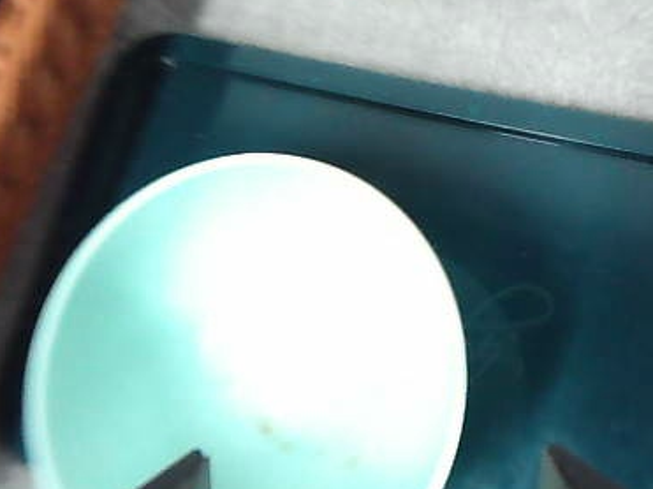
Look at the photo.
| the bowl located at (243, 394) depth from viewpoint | 26 centimetres |
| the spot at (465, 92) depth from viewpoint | 26 centimetres |
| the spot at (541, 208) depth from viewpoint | 24 centimetres |
